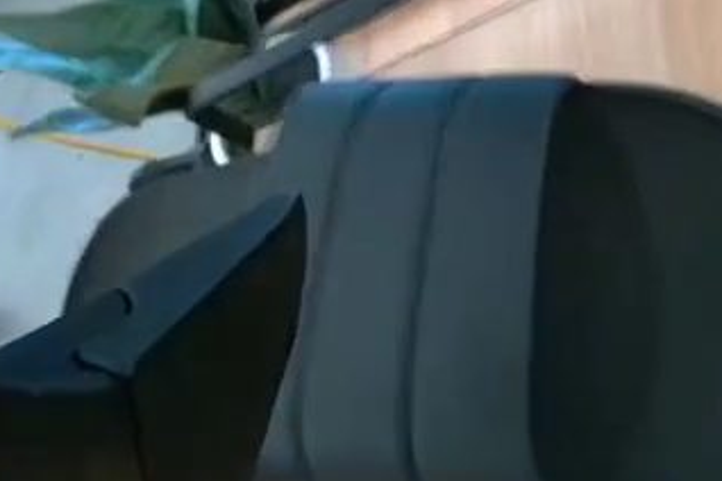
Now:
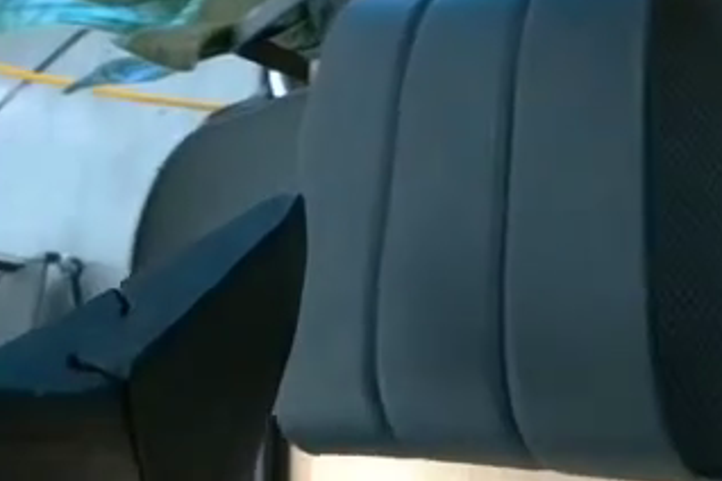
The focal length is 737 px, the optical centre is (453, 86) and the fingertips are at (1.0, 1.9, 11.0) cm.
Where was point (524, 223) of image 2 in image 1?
[437, 302]
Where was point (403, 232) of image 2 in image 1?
[335, 300]
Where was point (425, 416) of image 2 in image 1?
[339, 458]
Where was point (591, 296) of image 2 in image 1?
[486, 354]
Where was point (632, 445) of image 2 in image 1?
[507, 479]
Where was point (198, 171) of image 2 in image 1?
[145, 221]
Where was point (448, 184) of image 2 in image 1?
[377, 263]
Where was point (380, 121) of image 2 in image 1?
[323, 201]
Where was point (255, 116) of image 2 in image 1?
[203, 180]
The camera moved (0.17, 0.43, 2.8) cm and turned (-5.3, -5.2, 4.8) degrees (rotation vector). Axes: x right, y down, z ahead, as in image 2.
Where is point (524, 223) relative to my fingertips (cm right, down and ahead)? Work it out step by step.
Same point in image 1: (437, 302)
Lens distortion: small
Without the rotation = (437, 302) rotated by (5.3, 5.2, -4.8) degrees = (519, 228)
Shift in x = 519 − 524 = -5 px, too small to triangulate
Depth ≈ 12.5 cm
Right of the camera = (x − centre x) × depth ÷ focal length = (524 − 453) × 12.5 ÷ 737 = 1.2 cm
Down from the camera = (y − centre y) × depth ÷ focal length = (223 − 86) × 12.5 ÷ 737 = 2.3 cm
From the fingertips = (right, down, depth) − fingertips = (1.2, 2.3, 12.5) − (1.0, 1.9, 11.0) = (0.2, 0.4, 1.5) cm
Would closing now pinch that exact spot? maybe
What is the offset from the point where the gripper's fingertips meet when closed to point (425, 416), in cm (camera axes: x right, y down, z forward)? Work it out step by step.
Same point in image 1: (339, 458)
Lens distortion: small
Without the rotation = (339, 458) rotated by (5.3, 5.2, -4.8) degrees = (437, 379)
Shift in y = 379 − 416 = -37 px
Pixels from centre = 379 − 86 = 293 px
Depth = (focal length × move down − pixels from centre × move ahead) ÷ shift = (737 × 0.43 − 293 × 2.8) ÷ (-37) = (316.91 − 820.4) ÷ (-37) = -503.49 ÷ (-37) = 13.6 cm
Right of the camera = (x − centre x) × depth ÷ focal length = (425 − 453) × 13.6 ÷ 737 = -0.5 cm
Down from the camera = (y − centre y) × depth ÷ focal length = (416 − 86) × 13.6 ÷ 737 = 6.1 cm
From the fingertips = (right, down, depth) − fingertips = (-0.5, 6.1, 13.6) − (1.0, 1.9, 11.0) = (-1.5, 4.2, 2.6) cm
Would closing now pinch that exact spot? no
